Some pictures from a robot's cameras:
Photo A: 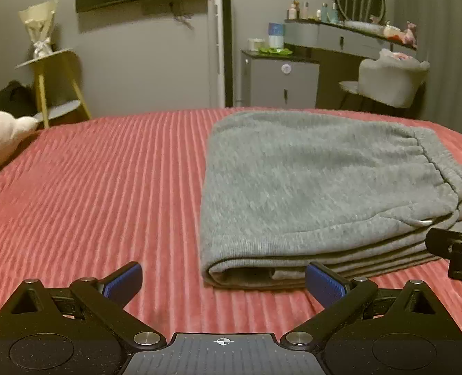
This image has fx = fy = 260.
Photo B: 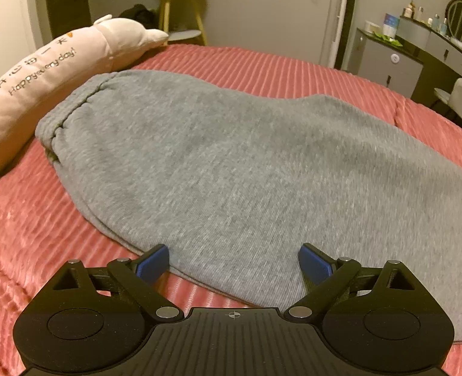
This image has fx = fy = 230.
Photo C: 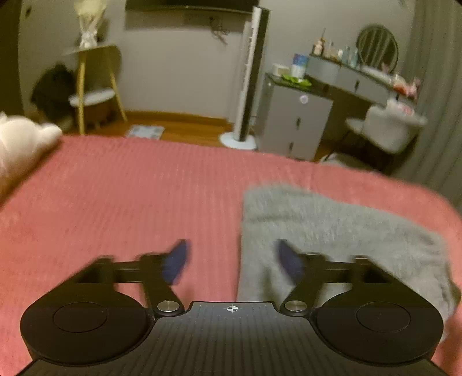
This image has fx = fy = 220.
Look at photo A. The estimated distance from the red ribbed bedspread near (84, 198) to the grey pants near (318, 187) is 0.313 meters.
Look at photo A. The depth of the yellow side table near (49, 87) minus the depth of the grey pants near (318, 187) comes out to 1.300 meters.
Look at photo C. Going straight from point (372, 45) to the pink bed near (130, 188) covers 2.108 meters.
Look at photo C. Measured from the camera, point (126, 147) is 0.432 meters away.
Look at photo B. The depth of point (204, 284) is 0.151 meters.
